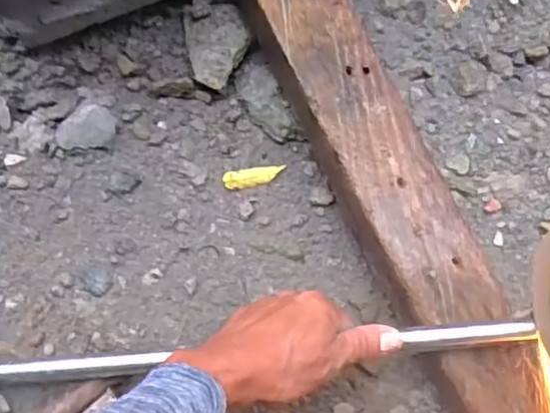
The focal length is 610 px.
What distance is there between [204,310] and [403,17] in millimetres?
332

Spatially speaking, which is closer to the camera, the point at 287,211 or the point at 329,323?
the point at 329,323

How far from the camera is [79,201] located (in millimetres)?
521

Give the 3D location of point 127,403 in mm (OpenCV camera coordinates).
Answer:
(-83, 111, 345)

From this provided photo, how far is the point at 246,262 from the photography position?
21.03 inches

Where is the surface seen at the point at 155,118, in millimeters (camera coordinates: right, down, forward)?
(-107, -79, 546)

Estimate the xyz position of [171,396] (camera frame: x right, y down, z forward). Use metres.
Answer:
(-0.059, 0.108, 0.347)

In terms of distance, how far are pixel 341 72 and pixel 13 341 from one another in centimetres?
34.7

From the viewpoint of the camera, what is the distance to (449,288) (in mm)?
477

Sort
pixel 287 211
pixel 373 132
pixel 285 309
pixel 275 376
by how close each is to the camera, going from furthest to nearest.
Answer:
pixel 287 211 → pixel 373 132 → pixel 285 309 → pixel 275 376

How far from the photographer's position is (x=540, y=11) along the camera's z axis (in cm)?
59.5

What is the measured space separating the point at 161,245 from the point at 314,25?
0.741ft

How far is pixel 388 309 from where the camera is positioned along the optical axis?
0.53m

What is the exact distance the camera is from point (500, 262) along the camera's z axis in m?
0.56

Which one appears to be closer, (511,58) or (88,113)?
(88,113)

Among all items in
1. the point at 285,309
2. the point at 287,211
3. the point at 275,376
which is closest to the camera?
the point at 275,376

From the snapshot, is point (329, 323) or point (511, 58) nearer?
point (329, 323)

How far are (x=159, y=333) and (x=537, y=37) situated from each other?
45.6cm

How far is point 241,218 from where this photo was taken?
539 millimetres

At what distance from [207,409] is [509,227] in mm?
347

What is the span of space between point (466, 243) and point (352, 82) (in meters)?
0.16

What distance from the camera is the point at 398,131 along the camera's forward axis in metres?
0.49

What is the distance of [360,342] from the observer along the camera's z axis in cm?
43.5
